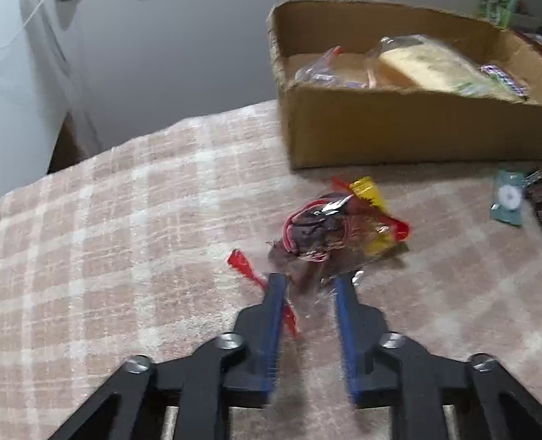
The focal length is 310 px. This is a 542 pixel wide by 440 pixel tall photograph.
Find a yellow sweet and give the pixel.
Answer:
(368, 192)

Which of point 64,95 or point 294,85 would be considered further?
point 64,95

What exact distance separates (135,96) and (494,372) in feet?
2.291

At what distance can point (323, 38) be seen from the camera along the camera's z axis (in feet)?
0.858

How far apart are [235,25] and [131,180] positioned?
48.2cm

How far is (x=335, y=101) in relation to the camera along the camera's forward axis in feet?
0.476

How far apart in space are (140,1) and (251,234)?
0.535 m

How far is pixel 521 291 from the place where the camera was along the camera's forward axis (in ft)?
0.431

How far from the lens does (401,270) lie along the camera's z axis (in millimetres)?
151

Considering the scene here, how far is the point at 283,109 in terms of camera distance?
16.0 centimetres

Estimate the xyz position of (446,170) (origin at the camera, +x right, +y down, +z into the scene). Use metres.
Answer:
(0.121, -0.034, 0.186)

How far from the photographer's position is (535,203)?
0.157 meters

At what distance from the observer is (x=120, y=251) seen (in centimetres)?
17.1

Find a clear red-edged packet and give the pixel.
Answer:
(321, 234)

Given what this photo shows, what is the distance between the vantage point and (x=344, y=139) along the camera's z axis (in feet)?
0.557

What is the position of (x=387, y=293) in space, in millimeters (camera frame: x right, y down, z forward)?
(58, 38, 145)

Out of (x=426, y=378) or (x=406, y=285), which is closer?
(x=426, y=378)

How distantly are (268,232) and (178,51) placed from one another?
53.4cm

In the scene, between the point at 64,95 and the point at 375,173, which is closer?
the point at 375,173
